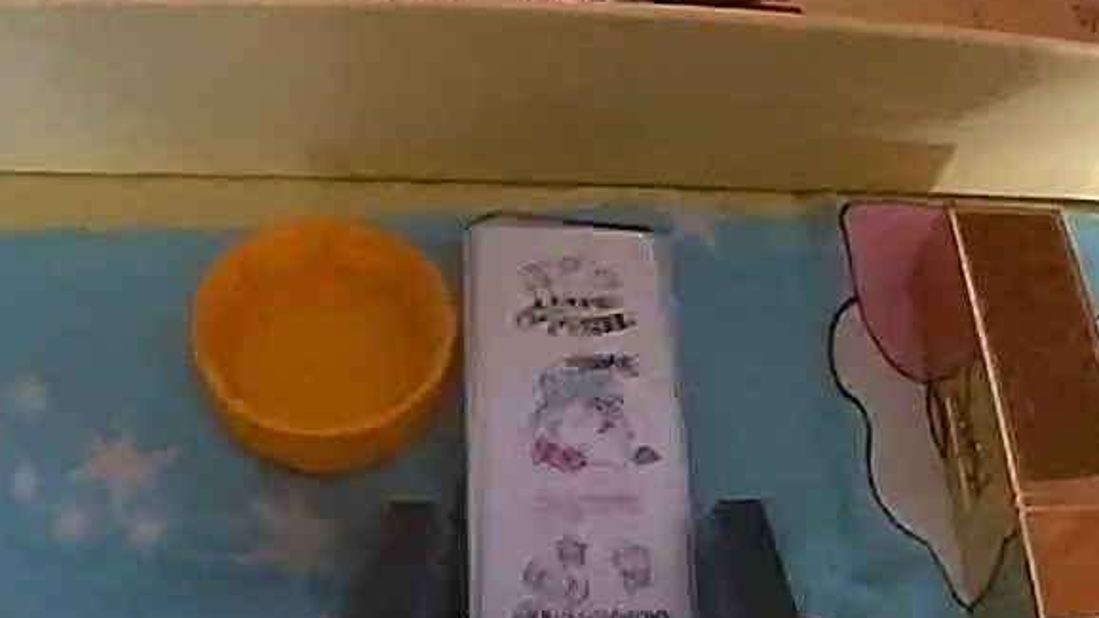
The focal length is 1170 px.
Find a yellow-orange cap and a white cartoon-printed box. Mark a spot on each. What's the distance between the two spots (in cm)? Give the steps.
Yellow-orange cap: pixel (324, 343), depth: about 13.4 cm
White cartoon-printed box: pixel (586, 506), depth: about 12.3 cm
Gap in the image plane: about 3.5 cm
Depth gap = 13.4 - 12.3 = 1.1 cm
Total distance = sqrt(gap in the image plane^2 + depth gap^2) = sqrt(3.5^2 + 1.1^2) = 3.7 cm
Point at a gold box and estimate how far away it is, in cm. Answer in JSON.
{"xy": [1052, 428], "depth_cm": 12.9}
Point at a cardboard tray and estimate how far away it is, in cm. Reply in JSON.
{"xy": [649, 132], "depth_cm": 15.4}
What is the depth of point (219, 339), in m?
0.131
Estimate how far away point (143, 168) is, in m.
0.151
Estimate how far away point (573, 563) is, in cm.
11.8
